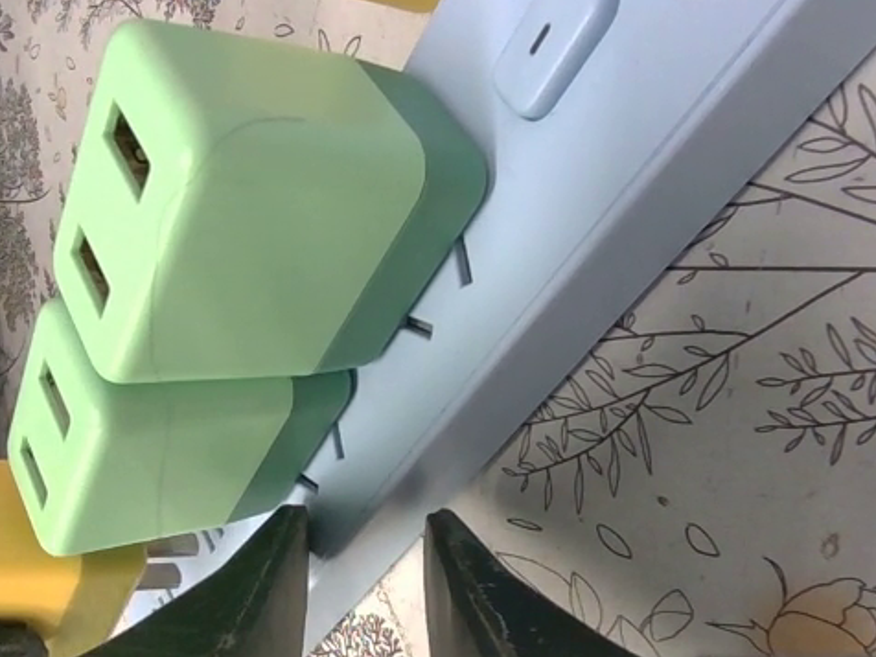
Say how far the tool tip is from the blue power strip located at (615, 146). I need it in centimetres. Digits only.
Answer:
8.2
